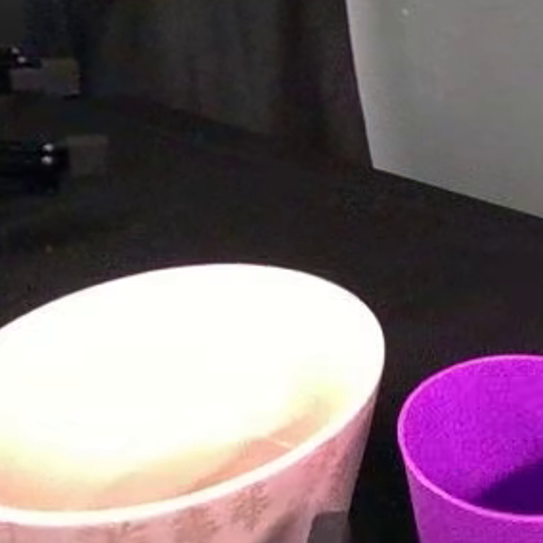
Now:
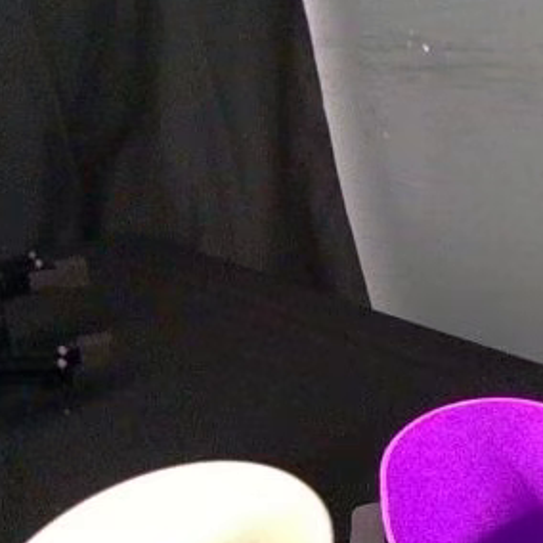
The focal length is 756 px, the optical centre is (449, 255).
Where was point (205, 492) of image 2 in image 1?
[216, 295]
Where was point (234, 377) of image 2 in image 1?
[238, 225]
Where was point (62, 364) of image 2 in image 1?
[47, 161]
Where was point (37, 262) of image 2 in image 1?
[20, 58]
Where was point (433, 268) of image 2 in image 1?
[445, 162]
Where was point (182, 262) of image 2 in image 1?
[179, 123]
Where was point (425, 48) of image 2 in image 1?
out of view
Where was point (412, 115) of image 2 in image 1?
out of view
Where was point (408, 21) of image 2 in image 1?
out of view
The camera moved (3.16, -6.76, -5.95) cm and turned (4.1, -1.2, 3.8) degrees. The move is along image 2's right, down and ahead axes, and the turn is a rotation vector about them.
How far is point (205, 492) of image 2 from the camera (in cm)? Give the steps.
In image 1: (216, 295)
Lens distortion: small
Corrected for the turn = (216, 295) rotated by (-4.1, 1.2, -3.8) degrees = (237, 364)
Parallax in y = 364 - 492 = -128 px
Pixels from centre = 364 - 255 = 109 px
Depth = (focal length * move down - pixels from centre * move ahead) / parallax = (756 * (-6.76) - 109 * (-5.95)) / (-128) = (-5110.56 - (-648.55)) / (-128) = -4462.01 / (-128) = 34.9 cm
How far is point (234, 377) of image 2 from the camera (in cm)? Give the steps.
In image 1: (238, 225)
Lens distortion: small
Corrected for the turn = (238, 225) rotated by (-4.1, 1.2, -3.8) degrees = (255, 293)
Parallax in y = 293 - 377 = -84 px
Pixels from centre = 293 - 255 = 38 px
Depth = (focal length * move down - pixels from centre * move ahead) / parallax = (756 * (-6.76) - 38 * (-5.95)) / (-84) = (-5110.56 - (-226.1)) / (-84) = -4884.46 / (-84) = 58.1 cm
